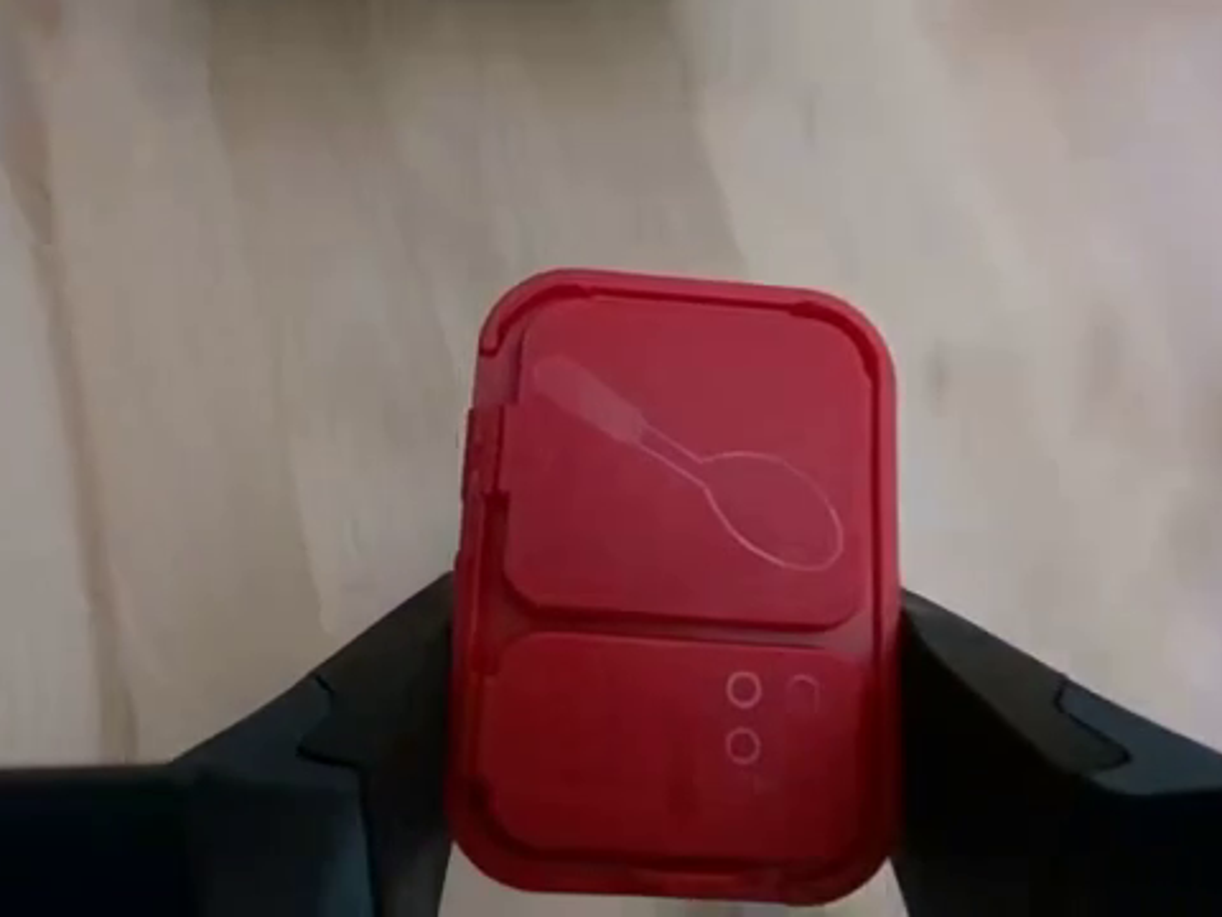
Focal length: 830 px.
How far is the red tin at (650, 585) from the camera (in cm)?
8.8
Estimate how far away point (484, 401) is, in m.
0.091
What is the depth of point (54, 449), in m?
0.204
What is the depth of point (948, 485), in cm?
24.3
